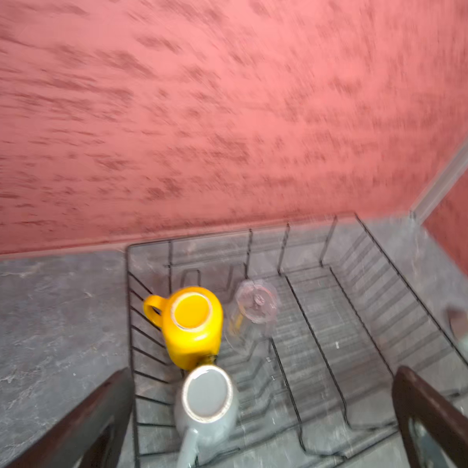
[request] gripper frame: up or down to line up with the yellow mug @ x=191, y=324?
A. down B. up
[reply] A.
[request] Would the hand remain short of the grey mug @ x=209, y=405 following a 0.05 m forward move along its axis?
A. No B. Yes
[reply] B.
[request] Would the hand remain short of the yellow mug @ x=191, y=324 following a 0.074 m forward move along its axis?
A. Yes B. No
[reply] A.
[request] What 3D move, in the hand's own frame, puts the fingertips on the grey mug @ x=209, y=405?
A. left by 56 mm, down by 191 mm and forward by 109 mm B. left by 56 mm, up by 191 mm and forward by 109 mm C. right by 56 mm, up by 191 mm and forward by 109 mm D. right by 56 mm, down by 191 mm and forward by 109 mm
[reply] A.
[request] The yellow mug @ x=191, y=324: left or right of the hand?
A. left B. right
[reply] A.
